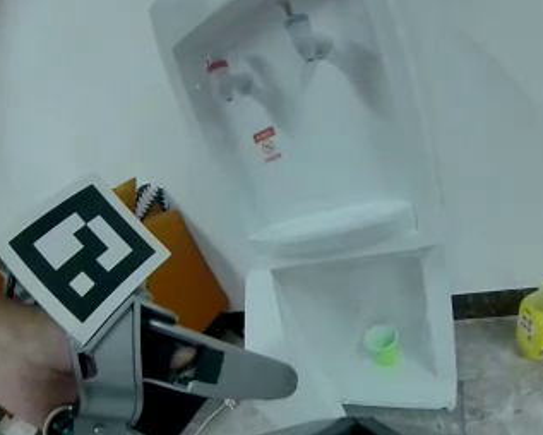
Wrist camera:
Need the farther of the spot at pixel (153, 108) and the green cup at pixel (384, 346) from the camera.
The spot at pixel (153, 108)
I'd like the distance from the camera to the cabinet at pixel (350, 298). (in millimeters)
About 576 mm
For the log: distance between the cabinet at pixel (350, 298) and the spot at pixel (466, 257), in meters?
About 0.311 m
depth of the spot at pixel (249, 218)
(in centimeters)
About 41.1 cm
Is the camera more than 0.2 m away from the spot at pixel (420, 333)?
Yes
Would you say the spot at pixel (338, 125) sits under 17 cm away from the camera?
No
